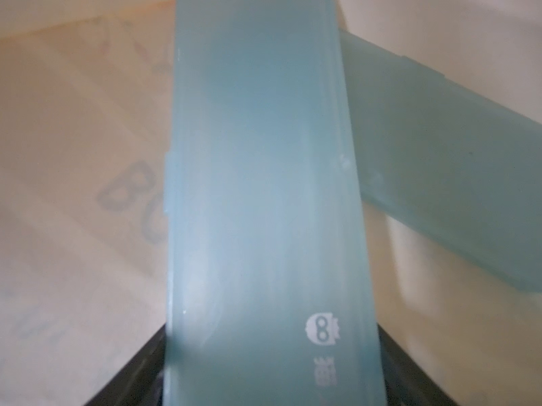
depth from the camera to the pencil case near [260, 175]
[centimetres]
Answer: Approximately 9.3 cm.
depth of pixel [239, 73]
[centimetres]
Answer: It's 10.4 cm away.
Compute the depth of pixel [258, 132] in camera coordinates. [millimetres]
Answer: About 97 mm from the camera.
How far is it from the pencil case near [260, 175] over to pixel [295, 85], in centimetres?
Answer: Just about 4.3 cm.
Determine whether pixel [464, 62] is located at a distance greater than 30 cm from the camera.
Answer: no
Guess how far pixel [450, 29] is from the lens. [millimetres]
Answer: Depth: 148 mm.
